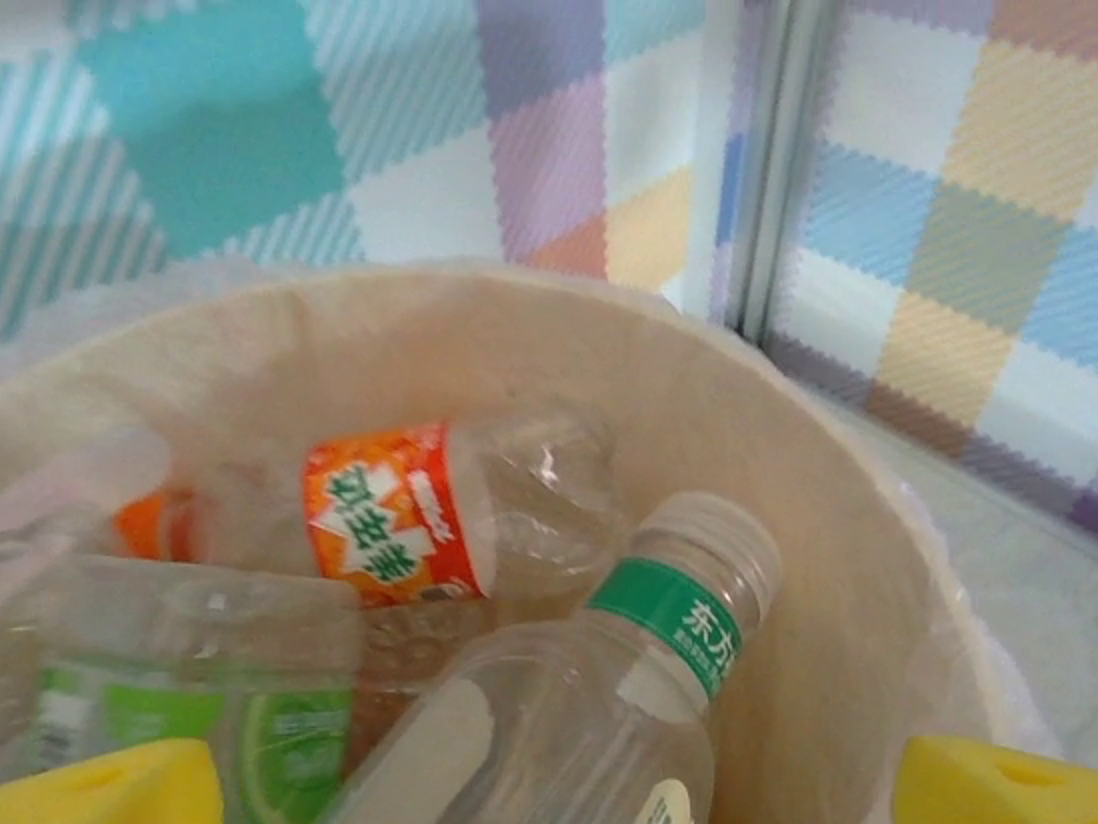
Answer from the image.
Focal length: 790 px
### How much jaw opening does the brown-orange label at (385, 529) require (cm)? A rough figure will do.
My estimate is 4 cm.

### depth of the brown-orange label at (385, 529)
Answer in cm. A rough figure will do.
Its depth is about 21 cm.

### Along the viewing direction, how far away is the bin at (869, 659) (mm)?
It's roughly 180 mm from the lens.

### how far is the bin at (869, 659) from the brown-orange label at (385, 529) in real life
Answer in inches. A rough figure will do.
About 5 in, straight-line.

